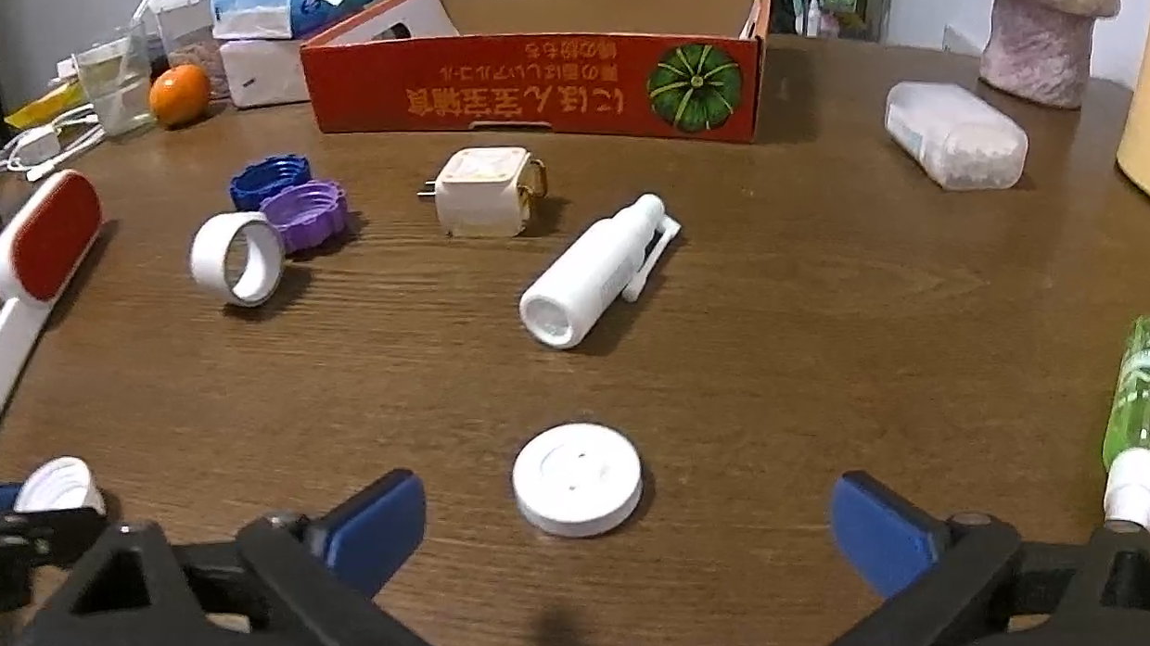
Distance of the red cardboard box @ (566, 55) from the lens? 41.4 cm
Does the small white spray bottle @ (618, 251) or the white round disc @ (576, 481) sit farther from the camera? the small white spray bottle
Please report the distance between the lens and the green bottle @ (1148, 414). 19.6 cm
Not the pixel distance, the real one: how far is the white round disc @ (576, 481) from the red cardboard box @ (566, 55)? 29.6 cm
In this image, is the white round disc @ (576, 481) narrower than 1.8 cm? no
